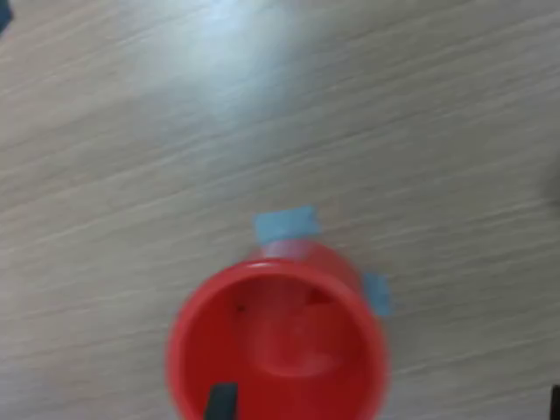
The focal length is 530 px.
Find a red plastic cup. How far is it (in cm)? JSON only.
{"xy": [283, 325], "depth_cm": 29.6}
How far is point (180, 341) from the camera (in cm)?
22.9
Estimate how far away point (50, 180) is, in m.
0.306
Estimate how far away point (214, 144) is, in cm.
28.8
